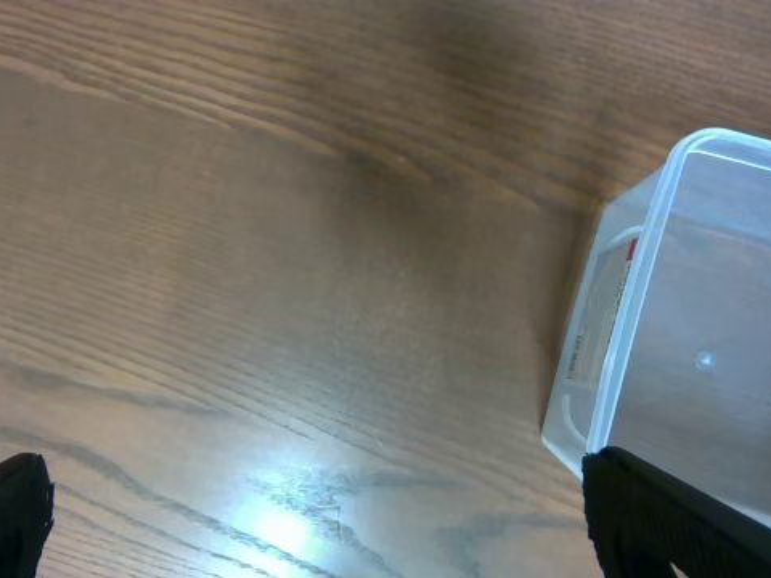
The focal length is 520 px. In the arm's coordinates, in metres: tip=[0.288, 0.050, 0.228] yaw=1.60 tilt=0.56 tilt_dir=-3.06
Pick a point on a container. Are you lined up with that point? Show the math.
Container: pixel (701, 376)
Where the gripper would land: (346, 383)
Offset right in the picture ≈ 0.221 m
Offset up in the picture ≈ 0.007 m
Picture right, in the arm's axes = (cos(yaw), sin(yaw)) = (cos(1.60), sin(1.60)) = (-0.029, 1.000)
Picture up, in the arm's axes = (-sin(yaw), cos(yaw)) = (-1.000, -0.029)
Move = offset right * picture right + offset up * picture up = 0.221 * (-0.029, 1.000) + 0.007 * (-1.000, -0.029) = (-0.013, 0.221) m
New position = tip + move = (0.288, 0.050) + (-0.013, 0.221) = (0.275, 0.271) m
Length of the move = sqrt((-0.013)^2 + 0.221^2) = 0.221 m
Lined up (within 0.02 m)? 0.221 >= 0.02, so no
